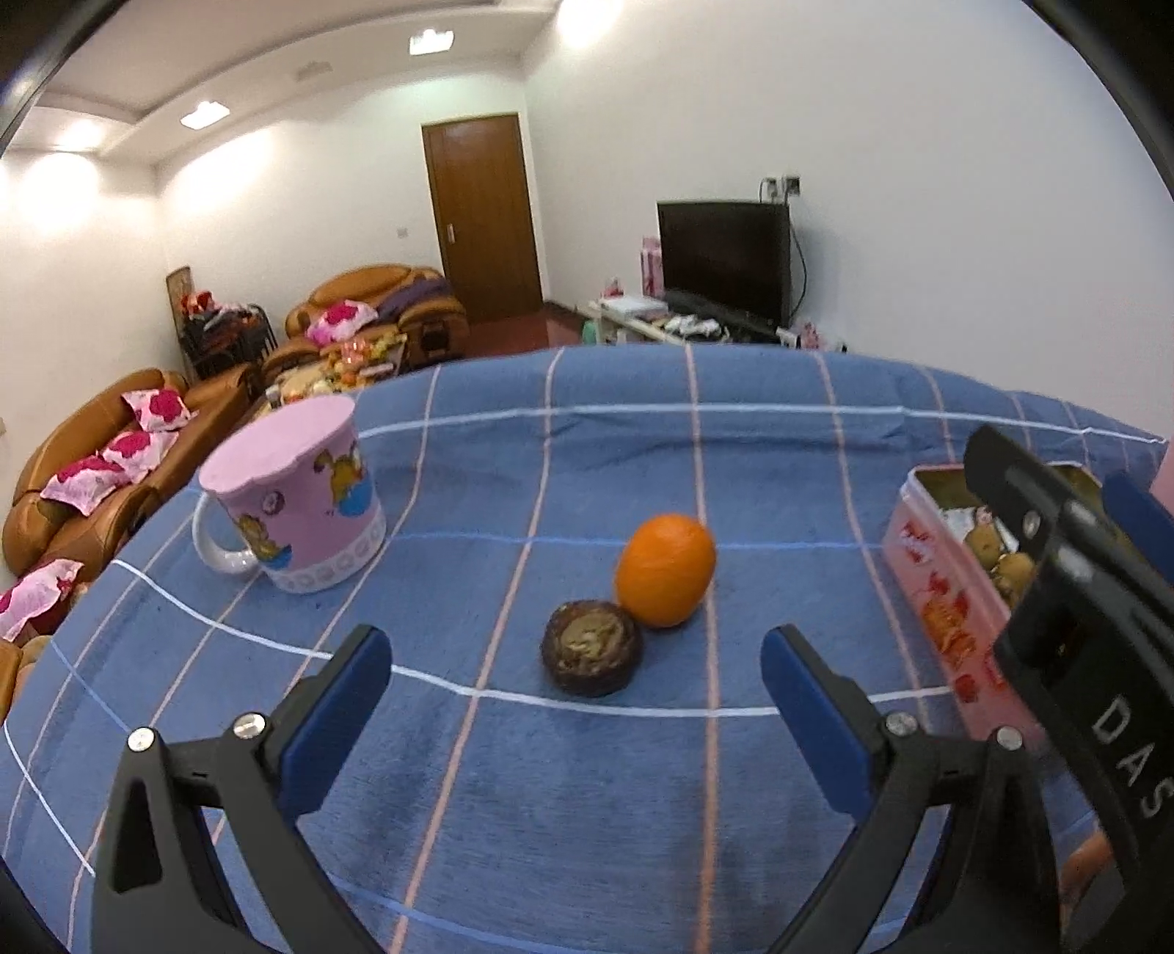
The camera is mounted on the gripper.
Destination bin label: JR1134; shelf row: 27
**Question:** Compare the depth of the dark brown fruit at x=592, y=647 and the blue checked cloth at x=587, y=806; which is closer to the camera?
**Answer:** The blue checked cloth.

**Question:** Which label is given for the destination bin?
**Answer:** JR1134

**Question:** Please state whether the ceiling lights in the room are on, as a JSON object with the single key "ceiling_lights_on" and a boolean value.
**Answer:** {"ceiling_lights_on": true}

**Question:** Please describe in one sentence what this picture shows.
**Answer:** The picture shows gripper jaws above a blue checked cloth bearing an orange fruit, a round dark brown item, a cartoon mug and a pink container, with a living room in the background.

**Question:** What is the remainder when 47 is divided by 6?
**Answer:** Five

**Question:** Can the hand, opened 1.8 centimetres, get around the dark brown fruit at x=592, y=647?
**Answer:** no

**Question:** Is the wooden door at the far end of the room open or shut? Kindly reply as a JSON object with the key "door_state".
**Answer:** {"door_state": "shut"}

